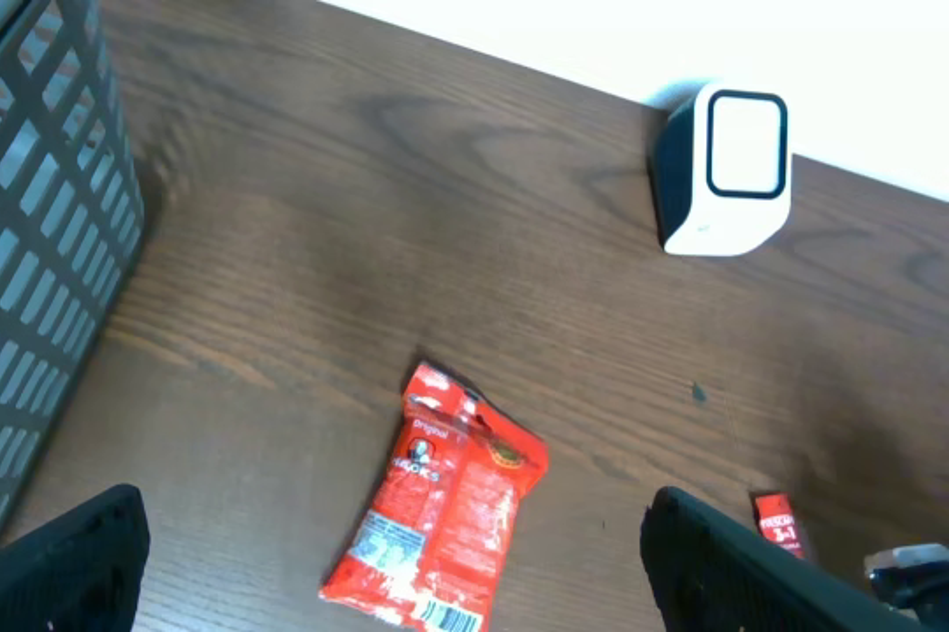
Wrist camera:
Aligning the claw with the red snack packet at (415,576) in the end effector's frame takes 16 mm right and 234 mm down.
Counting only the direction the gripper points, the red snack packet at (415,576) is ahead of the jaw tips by 179 mm.
